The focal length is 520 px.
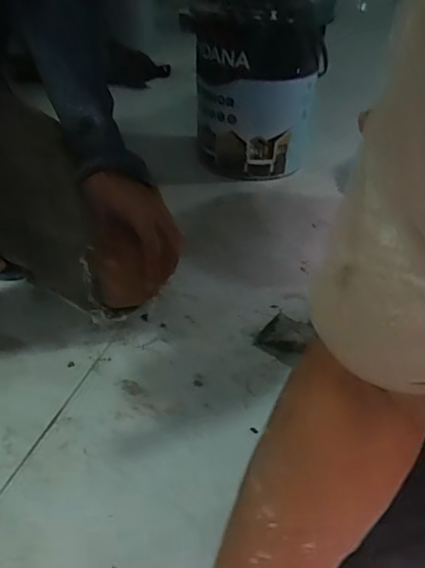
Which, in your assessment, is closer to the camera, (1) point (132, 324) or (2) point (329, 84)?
(1) point (132, 324)

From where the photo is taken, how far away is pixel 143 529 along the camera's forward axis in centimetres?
54.8

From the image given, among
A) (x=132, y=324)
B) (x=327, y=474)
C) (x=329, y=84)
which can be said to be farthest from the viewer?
(x=329, y=84)

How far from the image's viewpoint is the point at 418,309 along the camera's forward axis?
0.25 metres

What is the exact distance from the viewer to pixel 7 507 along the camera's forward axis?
21.80 inches

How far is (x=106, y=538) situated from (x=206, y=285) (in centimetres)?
44.6

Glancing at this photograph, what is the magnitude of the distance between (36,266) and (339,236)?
43.1cm

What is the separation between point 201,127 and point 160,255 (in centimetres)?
62.9

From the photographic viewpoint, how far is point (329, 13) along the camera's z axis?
1.09m

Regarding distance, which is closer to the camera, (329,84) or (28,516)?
(28,516)

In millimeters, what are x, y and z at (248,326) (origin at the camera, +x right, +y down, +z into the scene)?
(55, 66, 799)

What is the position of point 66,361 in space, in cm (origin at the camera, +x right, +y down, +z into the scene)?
(-20.7, 11.0, 73.4)

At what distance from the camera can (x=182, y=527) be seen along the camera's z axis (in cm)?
55.2

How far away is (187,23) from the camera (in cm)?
250.5

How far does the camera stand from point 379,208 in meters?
0.25

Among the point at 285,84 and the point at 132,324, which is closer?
the point at 132,324

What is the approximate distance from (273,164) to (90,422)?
2.556ft

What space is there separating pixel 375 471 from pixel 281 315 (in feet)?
1.64

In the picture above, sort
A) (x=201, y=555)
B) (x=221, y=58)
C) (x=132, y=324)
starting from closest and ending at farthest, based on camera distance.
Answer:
(x=201, y=555) → (x=132, y=324) → (x=221, y=58)

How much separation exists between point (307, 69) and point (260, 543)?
3.351 feet

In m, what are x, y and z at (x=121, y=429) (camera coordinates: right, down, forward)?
(-0.114, 0.183, 0.648)

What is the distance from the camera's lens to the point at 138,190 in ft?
1.95

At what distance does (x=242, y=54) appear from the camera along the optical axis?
102.8cm
